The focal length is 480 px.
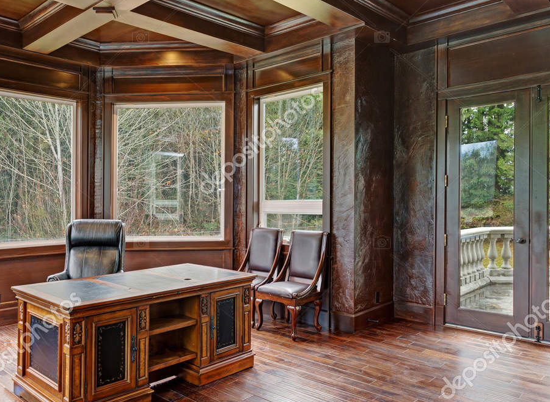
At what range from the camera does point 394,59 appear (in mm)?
5782

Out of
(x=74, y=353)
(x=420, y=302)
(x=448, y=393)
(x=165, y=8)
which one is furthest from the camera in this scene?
(x=420, y=302)

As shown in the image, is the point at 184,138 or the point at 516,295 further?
the point at 184,138

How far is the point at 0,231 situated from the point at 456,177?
16.1ft

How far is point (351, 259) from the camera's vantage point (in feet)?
16.6

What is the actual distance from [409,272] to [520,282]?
108 centimetres

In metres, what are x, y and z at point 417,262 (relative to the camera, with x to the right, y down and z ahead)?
(1.54, 0.70, 5.57)

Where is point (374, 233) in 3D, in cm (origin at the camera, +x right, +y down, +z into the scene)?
(105, 36, 540)

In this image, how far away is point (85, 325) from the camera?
104 inches

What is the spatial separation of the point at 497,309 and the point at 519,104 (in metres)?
2.01

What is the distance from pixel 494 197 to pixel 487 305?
109 centimetres

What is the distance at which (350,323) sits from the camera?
5033mm

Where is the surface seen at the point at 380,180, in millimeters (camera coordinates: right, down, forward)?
(1126, -217, 5508)

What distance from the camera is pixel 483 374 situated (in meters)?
3.91

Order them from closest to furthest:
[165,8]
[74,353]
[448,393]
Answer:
1. [74,353]
2. [448,393]
3. [165,8]

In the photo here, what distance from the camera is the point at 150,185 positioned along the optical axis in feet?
19.2

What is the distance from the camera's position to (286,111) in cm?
577

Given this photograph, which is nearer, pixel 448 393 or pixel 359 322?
pixel 448 393

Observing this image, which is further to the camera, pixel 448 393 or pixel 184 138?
pixel 184 138

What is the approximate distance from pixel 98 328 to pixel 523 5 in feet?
14.8

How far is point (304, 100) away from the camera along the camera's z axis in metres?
5.64

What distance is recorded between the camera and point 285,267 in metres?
5.26

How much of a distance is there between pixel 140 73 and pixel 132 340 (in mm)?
3880
